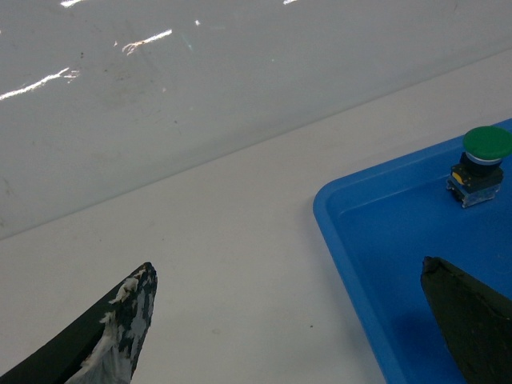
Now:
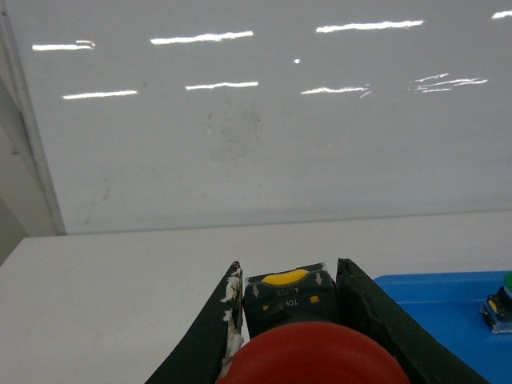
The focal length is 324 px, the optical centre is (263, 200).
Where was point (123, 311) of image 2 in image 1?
[58, 308]
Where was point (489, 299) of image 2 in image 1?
[452, 171]
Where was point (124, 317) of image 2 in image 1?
[60, 314]
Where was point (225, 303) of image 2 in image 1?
on the gripper
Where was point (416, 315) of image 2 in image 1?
[377, 214]
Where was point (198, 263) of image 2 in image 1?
[133, 231]
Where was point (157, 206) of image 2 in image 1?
[72, 182]
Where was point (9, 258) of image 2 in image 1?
out of view
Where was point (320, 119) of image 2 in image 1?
[216, 19]
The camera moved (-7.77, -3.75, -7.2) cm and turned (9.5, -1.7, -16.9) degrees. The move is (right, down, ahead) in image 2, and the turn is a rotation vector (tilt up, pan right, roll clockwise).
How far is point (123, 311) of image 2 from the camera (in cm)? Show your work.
Match in image 1: (58, 308)
Lens distortion: small
Corrected for the turn = (58, 308) rotated by (-9.5, 1.7, 16.9) degrees = (29, 300)
Disparity in x = 29 − 123 = -94 px
Pixels from centre = 29 − 263 = -234 px
Depth = (focal length × move right − pixels from centre × move ahead) ÷ disparity = (324 × (-7.77) − (-234) × (-7.2)) ÷ (-94) = (-2517.48 − 1684.8) ÷ (-94) = -4202.28 ÷ (-94) = 44.7 cm
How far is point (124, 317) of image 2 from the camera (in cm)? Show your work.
Match in image 1: (60, 314)
Lens distortion: small
Corrected for the turn = (60, 314) rotated by (-9.5, 1.7, 16.9) degrees = (29, 307)
Disparity in x = 29 − 124 = -95 px
Pixels from centre = 29 − 263 = -234 px
Depth = (focal length × move right − pixels from centre × move ahead) ÷ disparity = (324 × (-7.77) − (-234) × (-7.2)) ÷ (-95) = (-2517.48 − 1684.8) ÷ (-95) = -4202.28 ÷ (-95) = 44.2 cm
